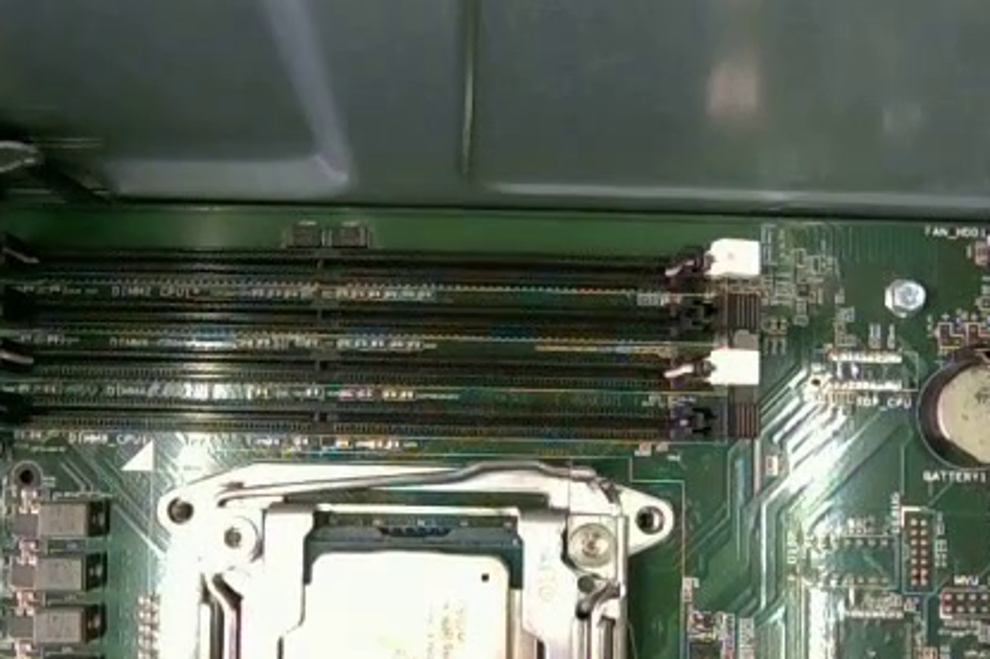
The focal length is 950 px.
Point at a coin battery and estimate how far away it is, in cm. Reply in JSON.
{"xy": [981, 419], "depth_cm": 18.6}
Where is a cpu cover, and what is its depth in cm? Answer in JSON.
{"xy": [588, 648], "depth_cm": 18.3}
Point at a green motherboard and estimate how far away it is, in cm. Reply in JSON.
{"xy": [845, 567], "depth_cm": 19.0}
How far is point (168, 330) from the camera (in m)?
0.191
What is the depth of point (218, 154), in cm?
17.9
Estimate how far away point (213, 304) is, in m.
0.190
